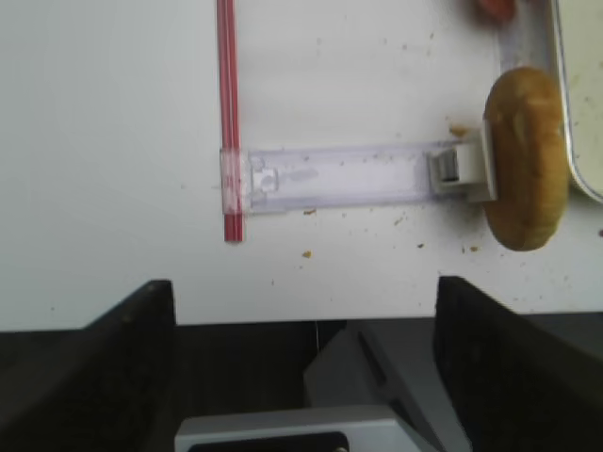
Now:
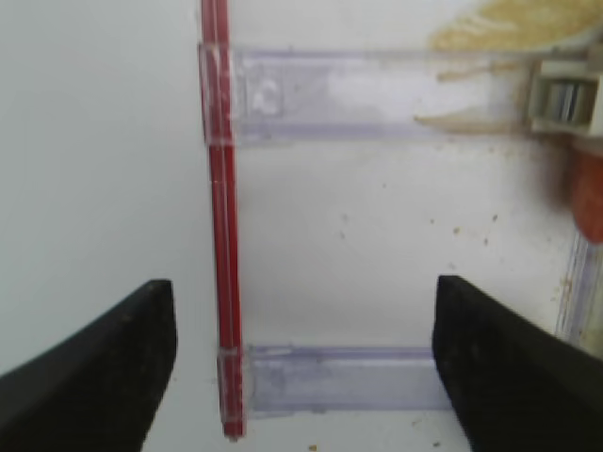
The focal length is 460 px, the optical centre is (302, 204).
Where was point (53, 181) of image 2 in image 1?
[98, 15]
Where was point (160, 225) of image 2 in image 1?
[176, 46]
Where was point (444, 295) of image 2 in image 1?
on the gripper
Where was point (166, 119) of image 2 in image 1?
out of view
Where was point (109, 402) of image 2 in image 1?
on the gripper
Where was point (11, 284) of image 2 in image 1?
[53, 103]
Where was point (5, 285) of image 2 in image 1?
[47, 104]
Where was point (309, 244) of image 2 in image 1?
[292, 57]
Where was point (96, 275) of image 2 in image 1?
[122, 91]
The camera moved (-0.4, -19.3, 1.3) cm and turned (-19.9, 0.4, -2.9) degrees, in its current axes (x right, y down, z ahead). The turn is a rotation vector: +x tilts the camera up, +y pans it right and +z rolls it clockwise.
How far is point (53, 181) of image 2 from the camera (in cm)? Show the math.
Same point in image 1: (98, 15)
Lens distortion: small
Corrected for the turn = (98, 15) rotated by (19.9, -0.4, 2.9) degrees = (58, -229)
Shift in y = -229 - 181 = -410 px
Pixels from centre = -229 - 204 = -433 px
Depth = (focal length × move down - pixels from centre × move ahead) / shift = (460 × (-19.3) - (-433) × 1.3) / (-410) = (-8878 - (-562.9)) / (-410) = -8315.1 / (-410) = 20.3 cm
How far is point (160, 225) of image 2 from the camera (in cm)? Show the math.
Same point in image 1: (176, 46)
Lens distortion: small
Corrected for the turn = (176, 46) rotated by (19.9, -0.4, 2.9) degrees = (159, -176)
Shift in y = -176 - 225 = -401 px
Pixels from centre = -176 - 204 = -380 px
Depth = (focal length × move down - pixels from centre × move ahead) / shift = (460 × (-19.3) - (-380) × 1.3) / (-401) = (-8878 - (-494)) / (-401) = -8384 / (-401) = 20.9 cm
